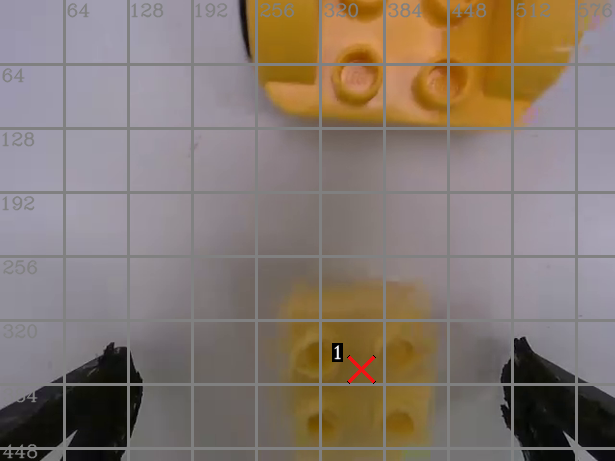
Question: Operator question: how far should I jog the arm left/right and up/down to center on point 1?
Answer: Right: 1.0 centimeters, then up: 0.8 centimeters

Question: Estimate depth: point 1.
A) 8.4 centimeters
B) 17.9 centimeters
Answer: A) 8.4 centimeters

